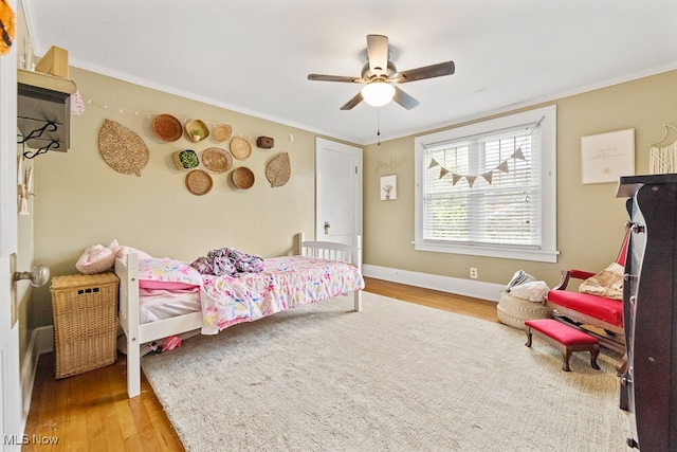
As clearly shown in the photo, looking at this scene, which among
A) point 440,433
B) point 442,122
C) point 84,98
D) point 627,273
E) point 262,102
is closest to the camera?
point 627,273

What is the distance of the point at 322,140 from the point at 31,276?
3934mm

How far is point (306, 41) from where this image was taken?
2219 mm

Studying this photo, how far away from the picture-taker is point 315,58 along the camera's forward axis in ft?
8.04

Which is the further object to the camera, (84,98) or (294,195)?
(294,195)

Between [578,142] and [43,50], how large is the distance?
491cm

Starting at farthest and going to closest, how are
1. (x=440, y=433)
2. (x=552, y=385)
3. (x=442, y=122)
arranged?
1. (x=442, y=122)
2. (x=552, y=385)
3. (x=440, y=433)

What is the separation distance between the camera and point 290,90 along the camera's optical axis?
307cm

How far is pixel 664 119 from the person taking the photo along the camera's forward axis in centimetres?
259

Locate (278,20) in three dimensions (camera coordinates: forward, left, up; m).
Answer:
(2.00, 0.41, 1.39)

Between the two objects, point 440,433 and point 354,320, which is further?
point 354,320

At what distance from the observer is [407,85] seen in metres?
2.95

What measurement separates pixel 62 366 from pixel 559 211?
450cm

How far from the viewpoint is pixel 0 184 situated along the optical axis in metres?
0.75

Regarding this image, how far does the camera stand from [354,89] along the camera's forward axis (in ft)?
10.0

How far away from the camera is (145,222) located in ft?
9.48

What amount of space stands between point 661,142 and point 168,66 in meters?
4.41

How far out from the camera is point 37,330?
7.50 ft

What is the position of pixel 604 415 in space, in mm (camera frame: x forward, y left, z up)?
(1548, -1401, -997)

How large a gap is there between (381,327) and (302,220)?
2.06 m

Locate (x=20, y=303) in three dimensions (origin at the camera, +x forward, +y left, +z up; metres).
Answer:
(1.64, 1.78, -0.43)

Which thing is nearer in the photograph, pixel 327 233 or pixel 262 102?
pixel 262 102

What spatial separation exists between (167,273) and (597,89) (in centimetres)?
423
